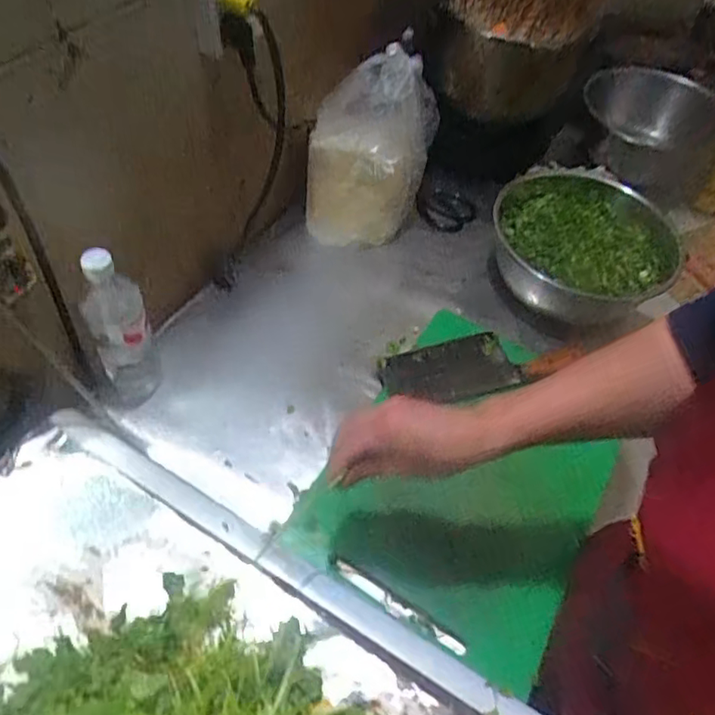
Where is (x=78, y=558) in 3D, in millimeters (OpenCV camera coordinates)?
(-282, 203, 587)

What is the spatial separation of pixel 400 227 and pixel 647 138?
56.3 centimetres

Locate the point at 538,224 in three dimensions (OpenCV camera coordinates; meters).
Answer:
(0.293, -0.216, 0.940)

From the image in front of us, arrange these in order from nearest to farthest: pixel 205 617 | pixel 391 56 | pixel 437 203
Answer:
pixel 205 617
pixel 391 56
pixel 437 203

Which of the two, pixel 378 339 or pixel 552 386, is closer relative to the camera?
pixel 552 386

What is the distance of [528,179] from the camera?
997 mm

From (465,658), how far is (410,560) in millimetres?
121

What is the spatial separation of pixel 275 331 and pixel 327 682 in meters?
0.520

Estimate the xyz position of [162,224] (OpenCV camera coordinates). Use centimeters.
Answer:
(-30.5, -20.7, 90.6)

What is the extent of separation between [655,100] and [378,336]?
79.1 cm

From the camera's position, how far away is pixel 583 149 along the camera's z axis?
115.6 centimetres

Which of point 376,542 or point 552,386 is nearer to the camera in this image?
point 552,386

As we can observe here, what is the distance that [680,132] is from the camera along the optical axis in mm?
1157

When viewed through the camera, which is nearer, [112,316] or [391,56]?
[112,316]

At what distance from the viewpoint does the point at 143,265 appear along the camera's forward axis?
3.277ft

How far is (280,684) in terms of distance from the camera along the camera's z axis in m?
0.410

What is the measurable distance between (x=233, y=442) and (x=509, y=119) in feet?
2.559

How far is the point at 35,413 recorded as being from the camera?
0.701 m

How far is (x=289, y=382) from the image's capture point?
84.3 centimetres

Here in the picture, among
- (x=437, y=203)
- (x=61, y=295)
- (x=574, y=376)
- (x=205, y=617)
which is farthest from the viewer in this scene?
(x=437, y=203)

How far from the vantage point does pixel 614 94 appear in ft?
3.839

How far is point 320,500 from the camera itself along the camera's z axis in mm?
704

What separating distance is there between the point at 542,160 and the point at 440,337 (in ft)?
1.547
